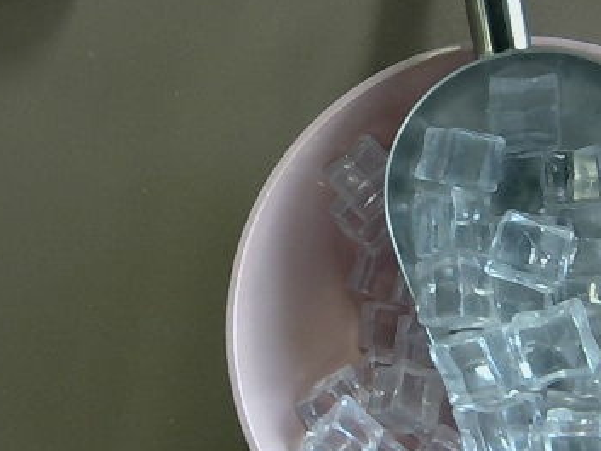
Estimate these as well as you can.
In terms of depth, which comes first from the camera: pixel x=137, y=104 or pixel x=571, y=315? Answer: pixel x=571, y=315
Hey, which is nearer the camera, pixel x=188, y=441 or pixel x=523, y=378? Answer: pixel x=523, y=378
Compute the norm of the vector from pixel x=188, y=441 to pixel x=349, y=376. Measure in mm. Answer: 92
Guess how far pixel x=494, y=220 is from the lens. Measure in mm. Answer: 272
